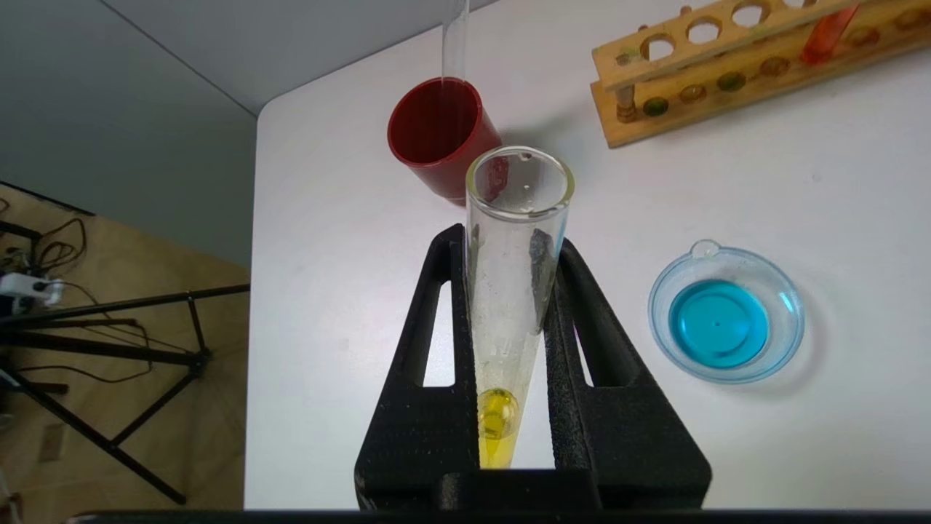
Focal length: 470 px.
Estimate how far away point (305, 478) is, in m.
0.421
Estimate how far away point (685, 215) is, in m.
0.369
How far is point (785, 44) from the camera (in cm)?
37.0
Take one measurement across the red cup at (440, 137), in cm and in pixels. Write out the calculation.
Actual span ≈ 8.3 cm
Opposite edges: (417, 175), (472, 86)
Span in pixels = sqrt((472 - 417)^2 + (175 - 86)^2) = 105 px
